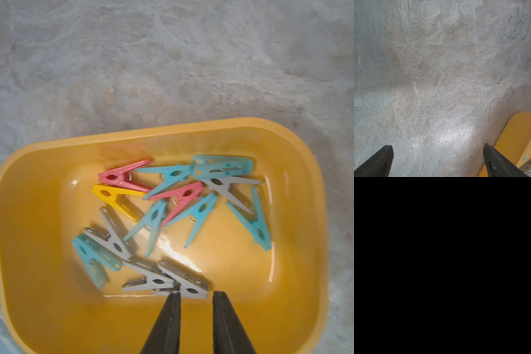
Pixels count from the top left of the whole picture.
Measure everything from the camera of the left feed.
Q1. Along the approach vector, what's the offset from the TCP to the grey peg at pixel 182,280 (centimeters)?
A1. 7.4 centimeters

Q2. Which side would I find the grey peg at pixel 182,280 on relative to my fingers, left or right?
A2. left

